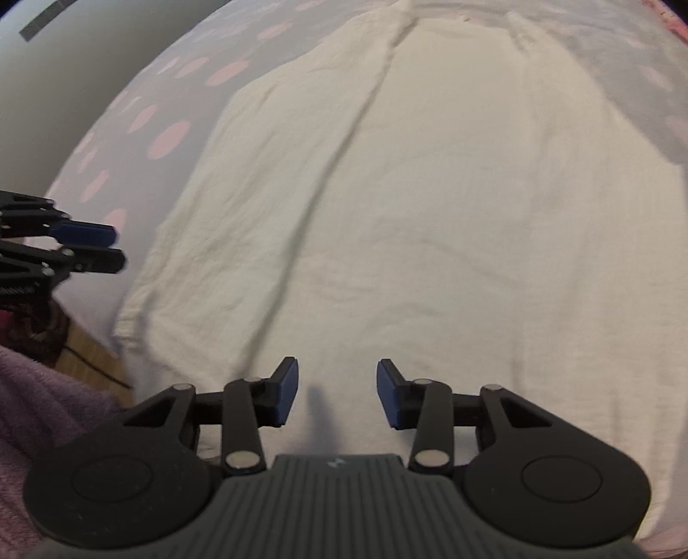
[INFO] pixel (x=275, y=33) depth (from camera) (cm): 45.3
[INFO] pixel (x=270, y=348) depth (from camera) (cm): 20.9
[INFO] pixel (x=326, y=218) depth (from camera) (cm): 23.3
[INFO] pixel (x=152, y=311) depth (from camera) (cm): 24.8
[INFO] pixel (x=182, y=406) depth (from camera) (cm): 7.7
